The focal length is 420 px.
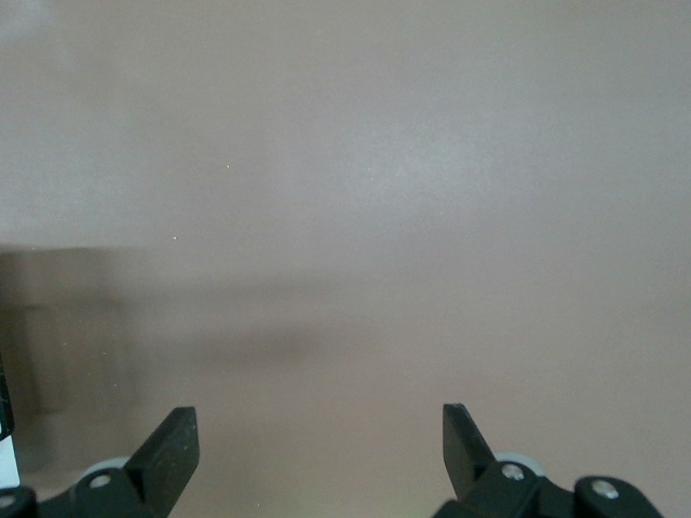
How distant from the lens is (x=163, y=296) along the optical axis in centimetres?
64.6

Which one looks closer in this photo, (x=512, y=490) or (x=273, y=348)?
(x=512, y=490)

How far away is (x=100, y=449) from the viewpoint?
67.4 centimetres

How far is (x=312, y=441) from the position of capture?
2.200ft

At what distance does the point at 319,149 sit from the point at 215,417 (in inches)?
17.80

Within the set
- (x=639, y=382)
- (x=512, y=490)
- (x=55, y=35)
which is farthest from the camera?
(x=639, y=382)

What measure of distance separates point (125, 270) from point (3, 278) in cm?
19.2

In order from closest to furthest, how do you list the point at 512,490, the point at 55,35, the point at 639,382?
1. the point at 512,490
2. the point at 55,35
3. the point at 639,382

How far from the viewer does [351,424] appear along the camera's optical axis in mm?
667

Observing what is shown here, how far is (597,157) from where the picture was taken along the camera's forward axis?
620 mm

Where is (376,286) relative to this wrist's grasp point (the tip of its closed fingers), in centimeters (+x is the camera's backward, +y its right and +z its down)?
(-47.9, 5.4, -2.0)

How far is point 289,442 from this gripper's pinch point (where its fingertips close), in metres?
0.565

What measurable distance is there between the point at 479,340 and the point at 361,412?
0.220 m

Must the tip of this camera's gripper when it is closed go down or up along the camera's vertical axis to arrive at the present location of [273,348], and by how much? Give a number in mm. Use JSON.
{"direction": "down", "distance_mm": 77}

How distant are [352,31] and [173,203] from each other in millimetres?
367

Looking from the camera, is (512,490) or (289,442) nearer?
(512,490)

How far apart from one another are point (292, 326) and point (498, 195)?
372 mm

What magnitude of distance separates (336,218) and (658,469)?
659mm

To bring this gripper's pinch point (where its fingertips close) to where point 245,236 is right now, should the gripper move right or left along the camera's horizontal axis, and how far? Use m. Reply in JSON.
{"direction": "left", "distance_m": 0.145}

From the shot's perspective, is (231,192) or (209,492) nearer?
(231,192)

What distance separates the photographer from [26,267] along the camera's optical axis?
0.641 m

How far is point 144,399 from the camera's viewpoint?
2.180 ft

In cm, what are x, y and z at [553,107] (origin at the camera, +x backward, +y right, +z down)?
(-61.3, 30.3, -22.7)

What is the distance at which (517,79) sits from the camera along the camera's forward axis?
0.609m

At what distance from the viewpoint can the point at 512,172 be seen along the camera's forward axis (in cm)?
62.4

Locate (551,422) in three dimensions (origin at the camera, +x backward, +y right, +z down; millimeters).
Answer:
(-665, 325, 260)

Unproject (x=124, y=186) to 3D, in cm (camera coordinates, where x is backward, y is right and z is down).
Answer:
(-62.9, -33.9, -11.3)
